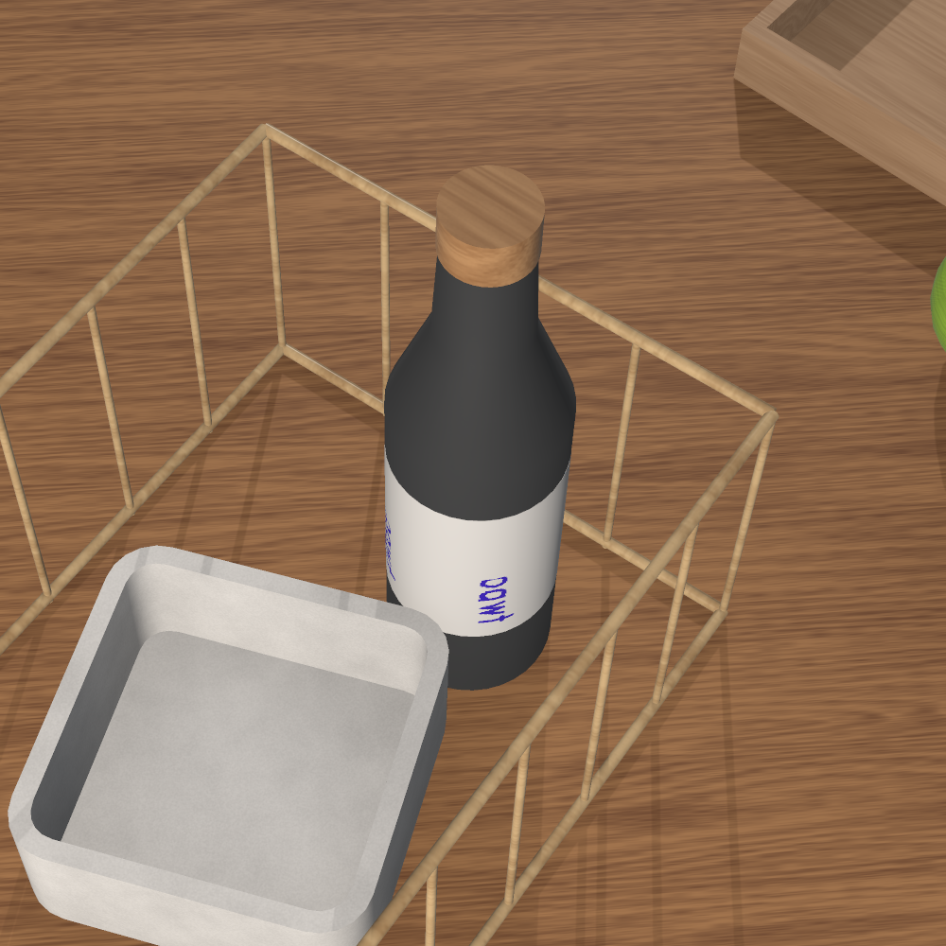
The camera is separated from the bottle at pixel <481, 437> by 641 mm.
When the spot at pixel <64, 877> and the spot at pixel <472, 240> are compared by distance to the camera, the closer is the spot at pixel <472, 240>.
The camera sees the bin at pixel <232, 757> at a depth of 746 mm.
